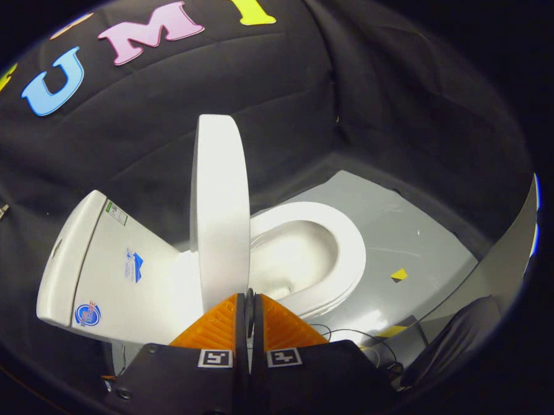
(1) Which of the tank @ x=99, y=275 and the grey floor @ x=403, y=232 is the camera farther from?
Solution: The farther one is the grey floor.
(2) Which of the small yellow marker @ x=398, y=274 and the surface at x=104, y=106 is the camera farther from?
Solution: The farther one is the small yellow marker @ x=398, y=274.
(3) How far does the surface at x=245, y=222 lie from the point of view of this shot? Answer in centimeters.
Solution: Depth: 14.2 cm.
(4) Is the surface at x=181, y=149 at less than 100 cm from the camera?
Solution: Yep
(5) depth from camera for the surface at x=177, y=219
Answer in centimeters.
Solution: 103.4 cm from the camera.
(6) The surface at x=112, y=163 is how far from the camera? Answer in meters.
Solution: The surface at x=112, y=163 sits about 0.603 m away.
